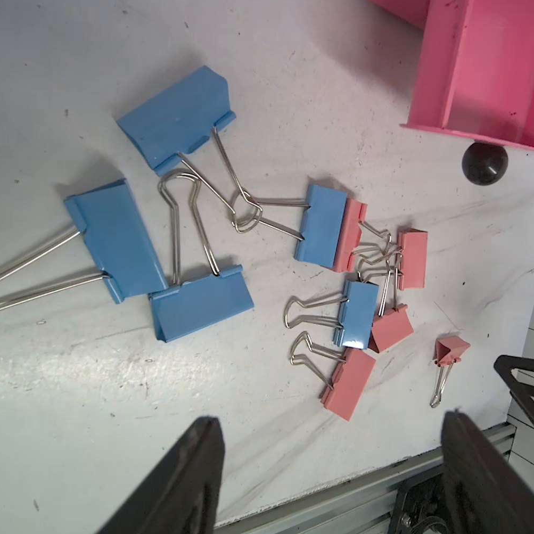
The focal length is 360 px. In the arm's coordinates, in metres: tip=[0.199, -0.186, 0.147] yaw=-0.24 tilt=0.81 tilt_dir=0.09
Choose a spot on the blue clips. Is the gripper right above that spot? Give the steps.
Blue clips: at (120, 240)
Spot straight below the gripper: (154, 295)
Gap right in the image ≈ -0.011 m
Gap up in the image ≈ 0.028 m
Image right, in the arm's axes = (cos(yaw), sin(yaw)) = (cos(-0.24), sin(-0.24)) = (0.971, -0.238)
Image up, in the arm's axes = (-sin(yaw), cos(yaw)) = (0.238, 0.971)
Move = gap right × image right + gap up × image up = -0.011 × (0.971, -0.238) + 0.028 × (0.238, 0.971) = (-0.004, 0.030) m
Goal = tip + move = (0.199, -0.186) + (-0.004, 0.030) = (0.195, -0.156) m
Distance to move = √((-0.004)² + 0.030²) = 0.030 m
Lined up (within 0.02 m)? 0.030 ≥ 0.02, so no
